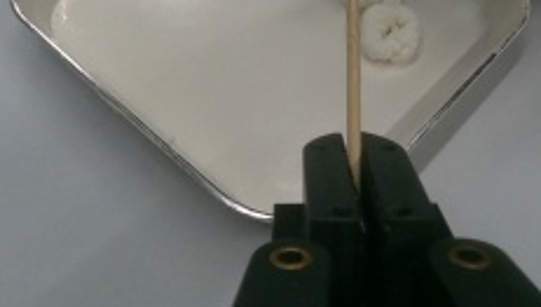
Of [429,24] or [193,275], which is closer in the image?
[193,275]

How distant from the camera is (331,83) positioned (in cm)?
18.3

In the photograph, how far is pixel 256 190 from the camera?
0.522ft

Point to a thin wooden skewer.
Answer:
(352,19)

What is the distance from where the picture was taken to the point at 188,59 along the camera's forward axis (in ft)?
0.611

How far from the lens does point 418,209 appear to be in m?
0.076

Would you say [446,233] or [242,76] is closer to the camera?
[446,233]

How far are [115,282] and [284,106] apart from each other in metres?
0.078

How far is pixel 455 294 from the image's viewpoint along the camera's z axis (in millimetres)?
60

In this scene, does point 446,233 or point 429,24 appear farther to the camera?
point 429,24

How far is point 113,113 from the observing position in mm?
175

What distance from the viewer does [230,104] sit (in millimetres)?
176

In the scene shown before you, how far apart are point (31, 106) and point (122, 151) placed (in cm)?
3.7

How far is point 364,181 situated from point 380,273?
0.063ft

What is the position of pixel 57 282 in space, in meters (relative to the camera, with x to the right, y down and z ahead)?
(-0.059, 0.036, 0.144)

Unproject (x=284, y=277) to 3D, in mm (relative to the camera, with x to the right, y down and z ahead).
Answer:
(2, 16, 67)

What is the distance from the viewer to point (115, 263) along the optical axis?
147 mm
